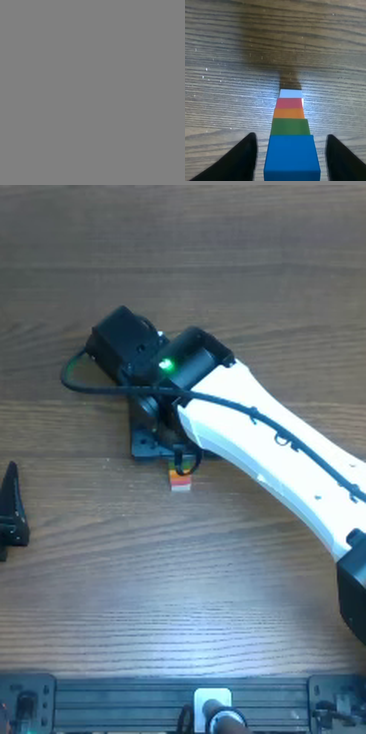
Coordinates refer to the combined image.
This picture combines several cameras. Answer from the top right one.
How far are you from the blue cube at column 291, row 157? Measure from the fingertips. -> Around 2.3 cm.
